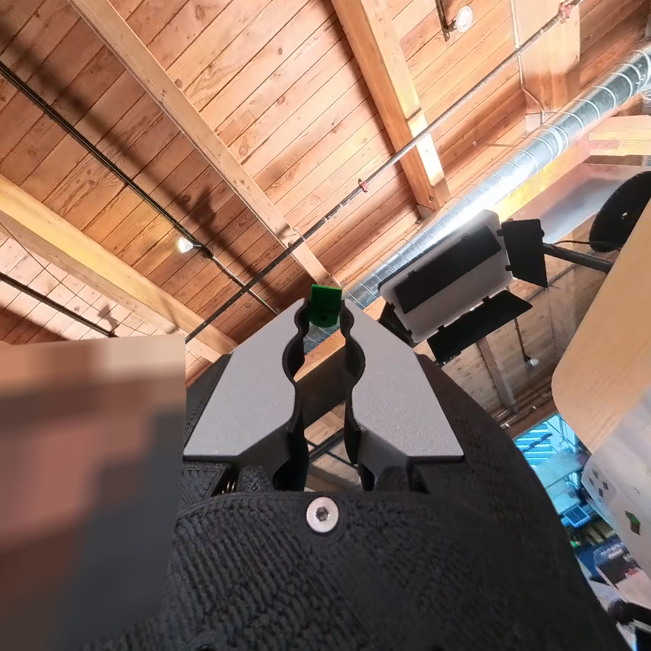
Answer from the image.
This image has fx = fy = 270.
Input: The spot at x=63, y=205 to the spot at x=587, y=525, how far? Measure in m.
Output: about 8.27 m
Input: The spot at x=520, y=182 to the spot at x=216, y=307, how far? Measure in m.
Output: about 2.74 m
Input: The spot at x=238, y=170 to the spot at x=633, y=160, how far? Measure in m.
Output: about 3.11 m
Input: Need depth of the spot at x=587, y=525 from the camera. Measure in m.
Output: about 4.76 m
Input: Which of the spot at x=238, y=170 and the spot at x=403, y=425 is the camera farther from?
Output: the spot at x=238, y=170
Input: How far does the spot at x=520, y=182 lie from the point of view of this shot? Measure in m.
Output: about 1.98 m
